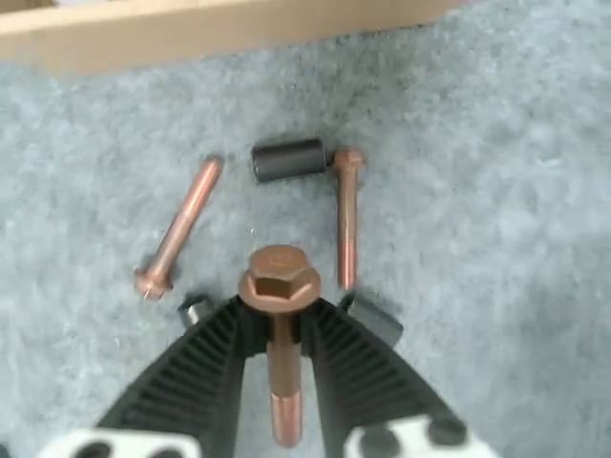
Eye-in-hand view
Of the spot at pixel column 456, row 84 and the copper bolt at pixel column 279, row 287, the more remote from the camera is the spot at pixel column 456, row 84.
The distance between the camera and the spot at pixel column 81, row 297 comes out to 8.1 inches.
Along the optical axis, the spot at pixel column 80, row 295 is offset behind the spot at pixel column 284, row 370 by 3.2 inches.
